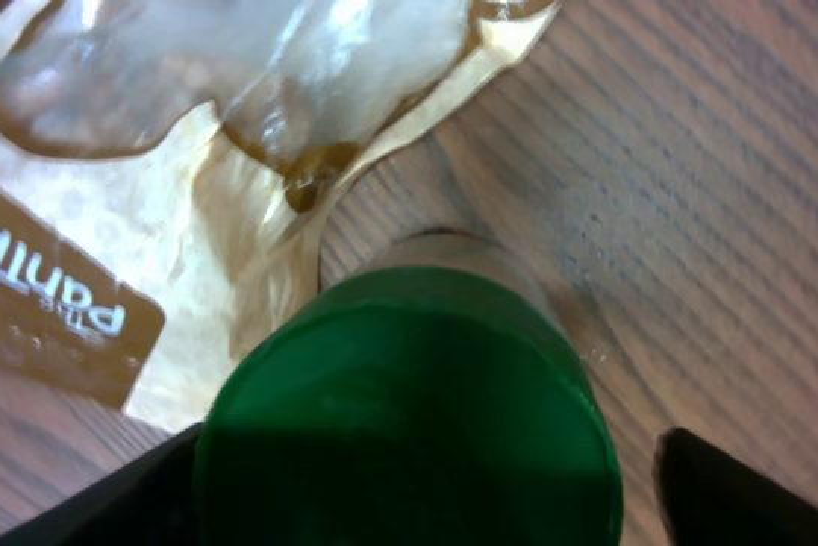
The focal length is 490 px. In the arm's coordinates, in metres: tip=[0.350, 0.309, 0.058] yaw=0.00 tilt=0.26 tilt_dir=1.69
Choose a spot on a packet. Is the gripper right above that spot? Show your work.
Packet: pixel (176, 138)
Where the gripper would land: (452, 451)
Error right in the image ≈ -0.065 m
Error up in the image ≈ 0.062 m
Image right, in the arm's axes = (cos(yaw), sin(yaw)) = (cos(0.00), sin(0.00)) = (1.000, 0.000)
Image up, in the arm's axes = (-sin(yaw), cos(yaw)) = (0.000, 1.000)
Move = error right * image right + error up * image up = -0.065 * (1.000, 0.000) + 0.062 * (0.000, 1.000) = (-0.065, 0.062) m
Target = tip + move = (0.350, 0.309) + (-0.065, 0.062) = (0.285, 0.371) m
Length of the move = sqrt((-0.065)^2 + 0.062^2) = 0.090 m
Lined up (within 0.02 m)? 0.090 >= 0.02, so no
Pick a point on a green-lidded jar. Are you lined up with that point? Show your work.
Green-lidded jar: pixel (405, 425)
Where the gripper would land: (452, 451)
Error right in the image ≈ -0.005 m
Error up in the image ≈ 0.017 m
Image right, in the arm's axes = (cos(yaw), sin(yaw)) = (cos(0.00), sin(0.00)) = (1.000, 0.000)
Image up, in the arm's axes = (-sin(yaw), cos(yaw)) = (0.000, 1.000)
Move = error right * image right + error up * image up = -0.005 * (1.000, 0.000) + 0.017 * (0.000, 1.000) = (-0.005, 0.017) m
Target = tip + move = (0.350, 0.309) + (-0.005, 0.017) = (0.345, 0.326) m
Length of the move = sqrt((-0.005)^2 + 0.017^2) = 0.018 m
Lined up (within 0.02 m)? 0.018 < 0.02, so yes
